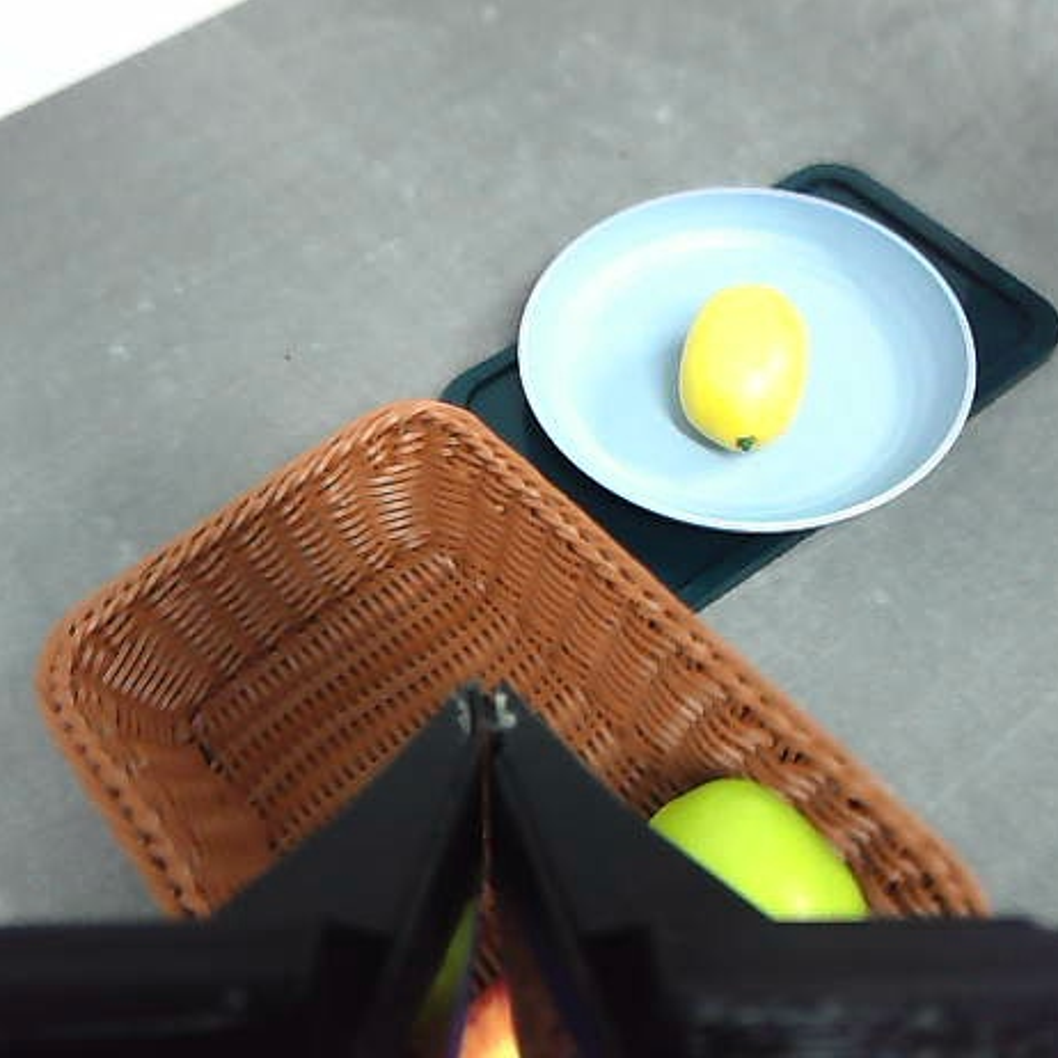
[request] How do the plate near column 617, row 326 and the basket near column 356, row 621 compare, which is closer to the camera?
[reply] The basket
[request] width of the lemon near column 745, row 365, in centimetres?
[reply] 5 cm
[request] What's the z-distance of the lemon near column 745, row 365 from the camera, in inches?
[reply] 17 in
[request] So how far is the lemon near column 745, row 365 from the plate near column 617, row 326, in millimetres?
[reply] 95 mm
